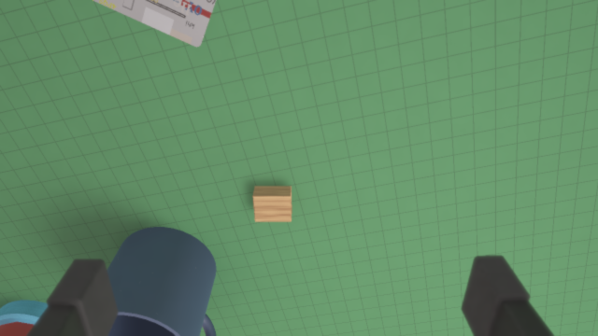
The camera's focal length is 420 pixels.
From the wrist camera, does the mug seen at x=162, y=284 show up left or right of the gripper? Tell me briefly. Confirmed: left.
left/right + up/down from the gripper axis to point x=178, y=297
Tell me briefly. 87 mm left and 160 mm down.
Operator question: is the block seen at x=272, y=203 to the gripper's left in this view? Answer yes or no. Yes.
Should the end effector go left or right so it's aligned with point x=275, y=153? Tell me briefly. Left, no doubt.
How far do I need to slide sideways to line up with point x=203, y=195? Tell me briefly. Approximately 74 mm left.
